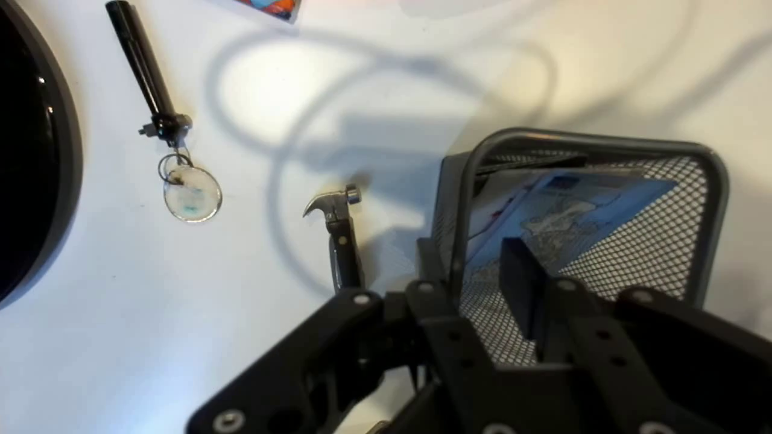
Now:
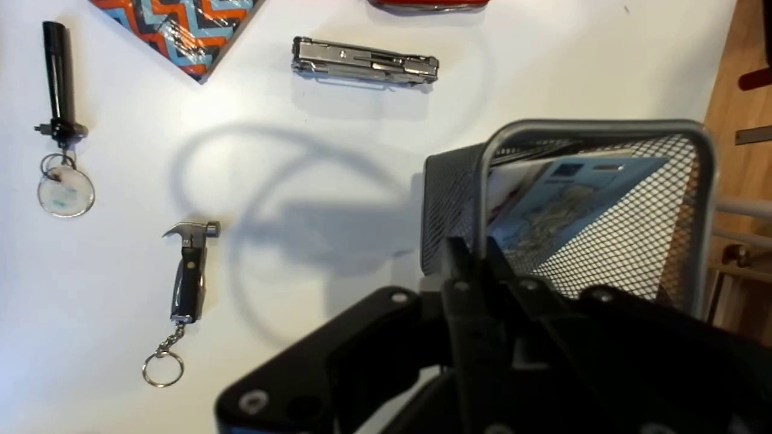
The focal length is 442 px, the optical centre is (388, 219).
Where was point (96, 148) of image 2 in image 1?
[205, 137]
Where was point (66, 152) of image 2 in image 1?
[178, 150]
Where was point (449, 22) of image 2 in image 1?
out of view
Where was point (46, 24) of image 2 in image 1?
[109, 6]
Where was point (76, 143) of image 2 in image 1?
[184, 137]
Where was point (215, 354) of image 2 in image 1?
hidden
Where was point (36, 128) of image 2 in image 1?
[140, 131]
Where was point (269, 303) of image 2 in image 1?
hidden
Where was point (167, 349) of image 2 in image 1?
hidden
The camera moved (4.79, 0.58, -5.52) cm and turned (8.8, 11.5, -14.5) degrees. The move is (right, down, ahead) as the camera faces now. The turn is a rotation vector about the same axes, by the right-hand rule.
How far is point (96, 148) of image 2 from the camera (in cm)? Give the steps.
In image 1: (205, 137)
Lens distortion: small
Corrected for the turn = (205, 137) rotated by (-8.8, -11.5, 14.5) degrees = (119, 142)
Parallax in x = 119 - 96 = 23 px
Pixels from centre = 119 - 388 = -269 px
Depth = (focal length * move right - pixels from centre * move ahead) / parallax = (442 * 4.79 - (-269) * (-5.52)) / 23 = (2117.18 - 1484.88) / 23 = 632.3 / 23 = 27.5 cm
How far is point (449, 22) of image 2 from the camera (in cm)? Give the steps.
In image 1: out of view, so can't triangulate
Depth: about 32.7 cm
